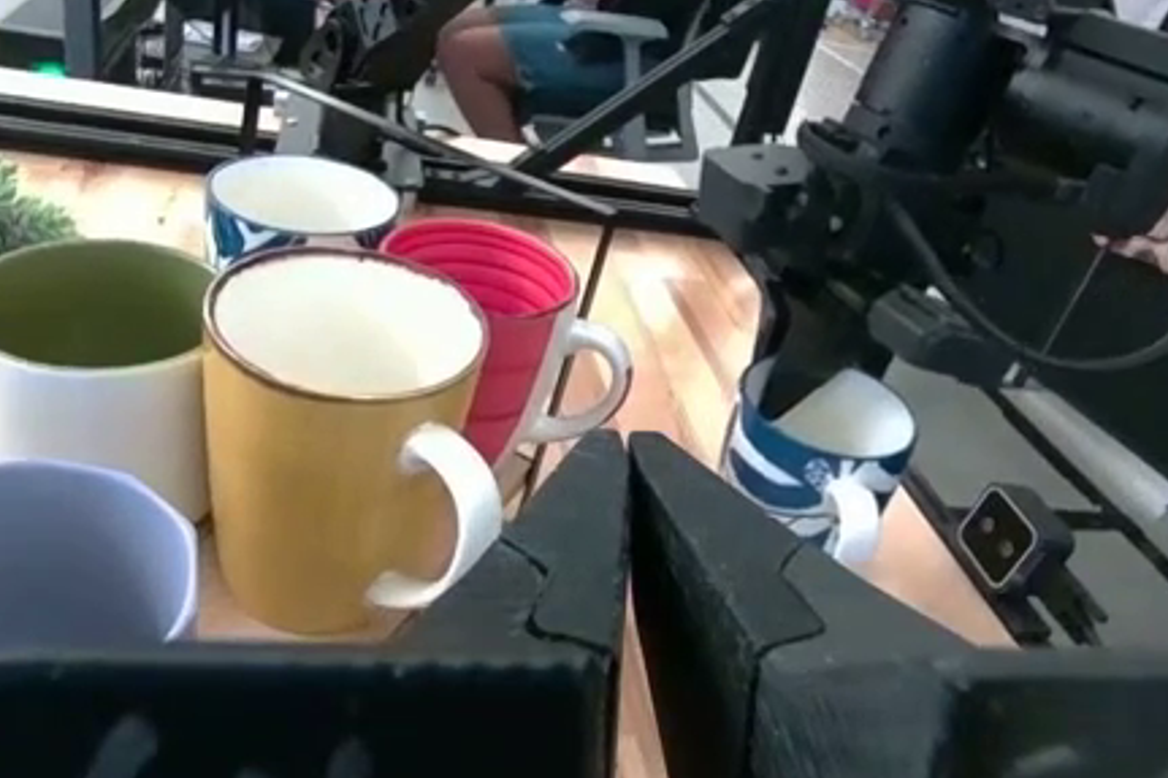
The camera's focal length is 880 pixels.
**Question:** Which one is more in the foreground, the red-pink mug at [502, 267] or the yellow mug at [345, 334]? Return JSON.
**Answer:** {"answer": "yellow mug"}

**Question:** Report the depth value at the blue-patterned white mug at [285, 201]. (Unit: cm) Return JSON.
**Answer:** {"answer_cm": 39.6}

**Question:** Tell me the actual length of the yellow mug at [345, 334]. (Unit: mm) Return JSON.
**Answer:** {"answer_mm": 139}

